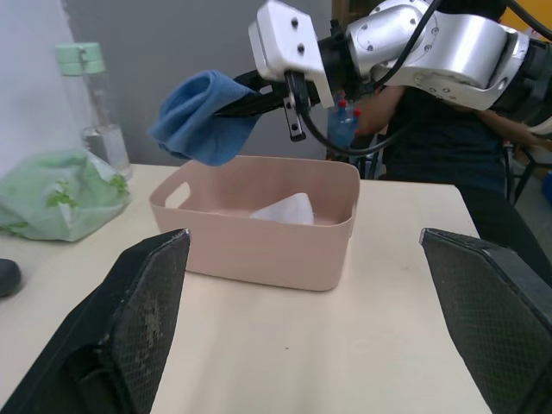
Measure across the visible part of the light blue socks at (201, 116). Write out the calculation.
Real size ≈ 7.9 cm
Edges: (167, 97), (246, 141)
Size in the image = √((246 − 167)² + (141 − 97)²) = 90 px
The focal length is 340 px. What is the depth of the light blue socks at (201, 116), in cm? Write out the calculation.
Depth = focal length × real size ÷ size in the image = 340 × 7.9 ÷ 90 = 29.8 cm
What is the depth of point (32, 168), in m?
0.523
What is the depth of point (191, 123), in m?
0.283
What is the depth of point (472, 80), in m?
0.264
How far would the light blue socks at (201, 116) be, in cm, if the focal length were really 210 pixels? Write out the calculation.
Depth = focal length × real size ÷ size in the image = 210 × 7.9 ÷ 90 = 18.4 cm
